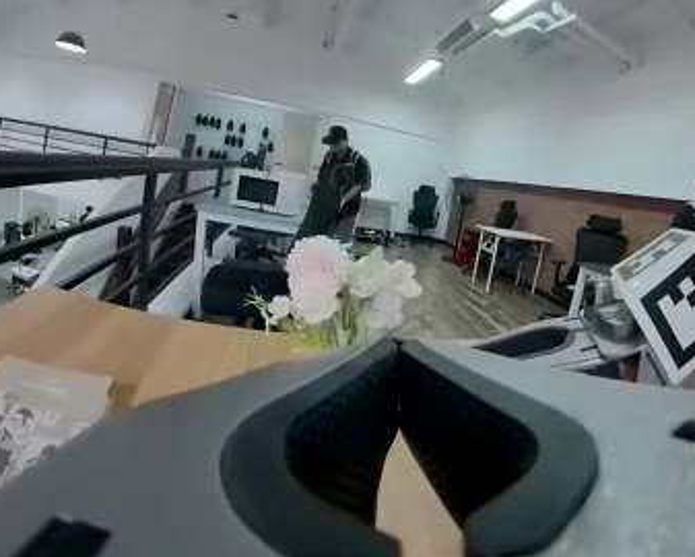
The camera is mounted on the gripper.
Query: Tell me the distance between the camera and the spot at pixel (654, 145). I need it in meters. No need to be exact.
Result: ~1.9 m.
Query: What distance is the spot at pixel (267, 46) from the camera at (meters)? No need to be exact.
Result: ~4.6 m.
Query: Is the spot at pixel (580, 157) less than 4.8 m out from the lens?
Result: Yes.
